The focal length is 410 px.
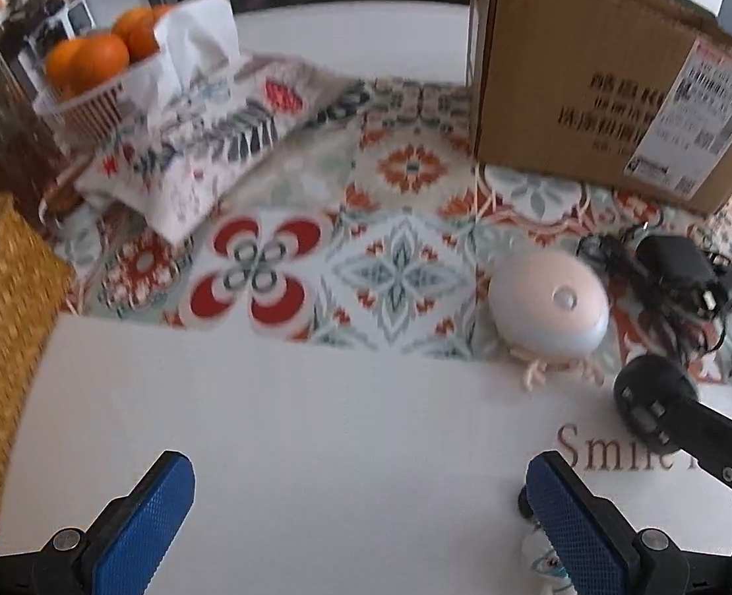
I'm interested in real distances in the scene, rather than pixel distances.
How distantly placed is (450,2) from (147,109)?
1.836ft

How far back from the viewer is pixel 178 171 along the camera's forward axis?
0.804 ft

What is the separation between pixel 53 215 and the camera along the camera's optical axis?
28.4 centimetres

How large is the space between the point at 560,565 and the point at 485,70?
278 millimetres

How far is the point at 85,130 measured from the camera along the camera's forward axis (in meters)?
0.354

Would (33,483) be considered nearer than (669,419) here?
No

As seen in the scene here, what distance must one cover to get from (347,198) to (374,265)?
64 millimetres

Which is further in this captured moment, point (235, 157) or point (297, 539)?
point (235, 157)

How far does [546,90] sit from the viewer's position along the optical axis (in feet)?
0.725

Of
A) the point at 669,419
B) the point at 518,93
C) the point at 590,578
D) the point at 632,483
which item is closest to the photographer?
the point at 590,578

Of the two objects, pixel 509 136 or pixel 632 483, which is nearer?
pixel 632 483

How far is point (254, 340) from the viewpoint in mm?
232

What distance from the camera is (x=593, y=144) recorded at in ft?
0.806

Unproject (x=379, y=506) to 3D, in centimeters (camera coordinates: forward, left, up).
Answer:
(17.9, -0.7, -10.2)

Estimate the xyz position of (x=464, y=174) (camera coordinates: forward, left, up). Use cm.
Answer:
(29.0, -7.4, 9.4)

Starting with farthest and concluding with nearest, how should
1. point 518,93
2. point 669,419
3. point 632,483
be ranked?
point 518,93
point 632,483
point 669,419

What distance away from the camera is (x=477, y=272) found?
0.246 metres

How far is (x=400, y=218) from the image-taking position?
0.269 metres

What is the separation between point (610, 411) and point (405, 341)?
0.127m

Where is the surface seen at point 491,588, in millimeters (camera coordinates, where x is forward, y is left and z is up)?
(153, -62, -139)

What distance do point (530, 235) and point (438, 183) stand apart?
3.01 inches

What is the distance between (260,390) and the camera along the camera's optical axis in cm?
21.6

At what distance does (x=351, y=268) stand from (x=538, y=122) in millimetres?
165
